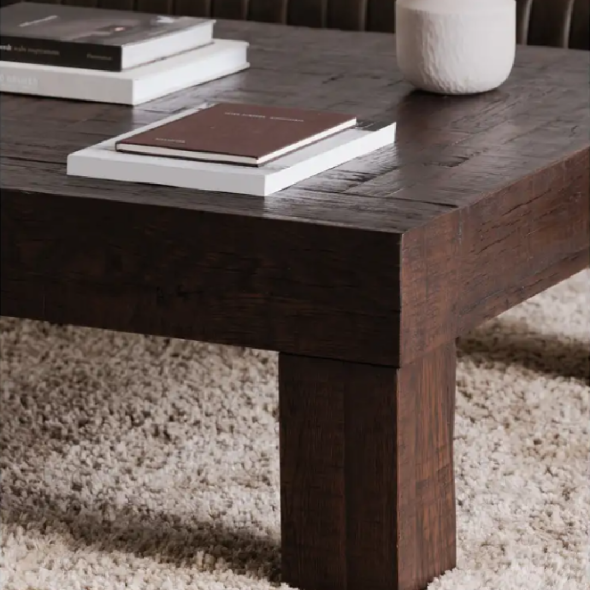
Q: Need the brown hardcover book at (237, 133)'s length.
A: Along its longest axis, the brown hardcover book at (237, 133) measures 0.25 metres.
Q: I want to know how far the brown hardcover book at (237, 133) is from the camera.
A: The depth of the brown hardcover book at (237, 133) is 2.33 metres.
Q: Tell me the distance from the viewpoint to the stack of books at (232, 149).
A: The camera sees the stack of books at (232, 149) at a depth of 2.25 metres.
